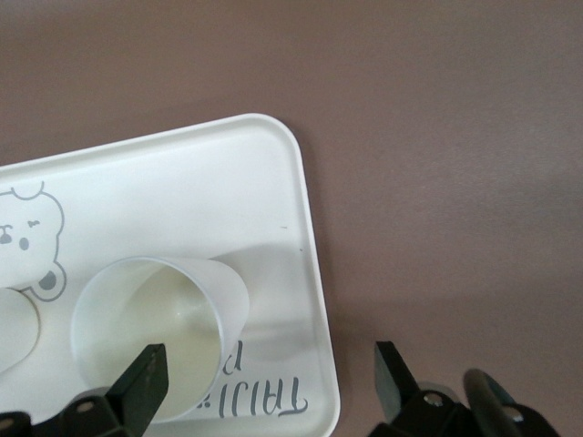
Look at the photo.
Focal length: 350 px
- the point at (x=68, y=155) depth estimate: 25 cm.
- depth of the point at (x=171, y=150): 25 cm.
- closer to viewer the point at (x=21, y=89) vs the point at (x=381, y=195): The point at (x=381, y=195).
- the point at (x=195, y=28) distance from viewpoint: 25 cm.
- depth at the point at (x=506, y=188): 22 cm.
